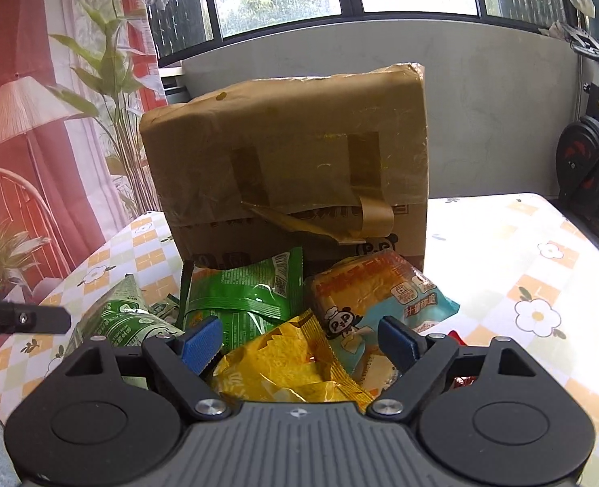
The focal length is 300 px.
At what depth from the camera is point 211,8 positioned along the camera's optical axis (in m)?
1.244

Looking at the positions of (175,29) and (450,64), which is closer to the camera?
(450,64)

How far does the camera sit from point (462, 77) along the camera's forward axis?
46.35 inches

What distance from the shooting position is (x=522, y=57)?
1025 mm

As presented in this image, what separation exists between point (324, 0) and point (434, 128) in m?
0.895

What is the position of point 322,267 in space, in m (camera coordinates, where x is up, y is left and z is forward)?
(-0.026, -0.025, 0.326)

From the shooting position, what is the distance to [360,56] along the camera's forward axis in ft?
3.988

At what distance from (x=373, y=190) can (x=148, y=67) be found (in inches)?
32.41

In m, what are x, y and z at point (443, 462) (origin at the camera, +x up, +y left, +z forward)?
(-0.038, -0.025, 0.037)

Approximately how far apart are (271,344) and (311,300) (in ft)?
0.207

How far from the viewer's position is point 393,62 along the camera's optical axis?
1.209 meters

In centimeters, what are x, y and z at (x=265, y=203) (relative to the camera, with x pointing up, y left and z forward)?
(3.9, 3.4, 29.5)

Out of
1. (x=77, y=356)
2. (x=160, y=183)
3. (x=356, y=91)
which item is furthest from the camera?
(x=160, y=183)

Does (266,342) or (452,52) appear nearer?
(266,342)

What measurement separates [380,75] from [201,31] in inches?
66.25

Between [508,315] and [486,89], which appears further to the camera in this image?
[486,89]

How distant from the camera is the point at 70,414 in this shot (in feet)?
0.138

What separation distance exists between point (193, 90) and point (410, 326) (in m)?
1.596

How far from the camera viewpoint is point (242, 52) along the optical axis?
126.8 centimetres

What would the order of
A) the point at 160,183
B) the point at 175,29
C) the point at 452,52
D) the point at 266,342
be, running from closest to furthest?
the point at 266,342, the point at 160,183, the point at 452,52, the point at 175,29

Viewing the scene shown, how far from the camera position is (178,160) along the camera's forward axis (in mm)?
288

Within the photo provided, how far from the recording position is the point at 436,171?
1471 millimetres

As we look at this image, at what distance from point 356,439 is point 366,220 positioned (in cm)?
20.5
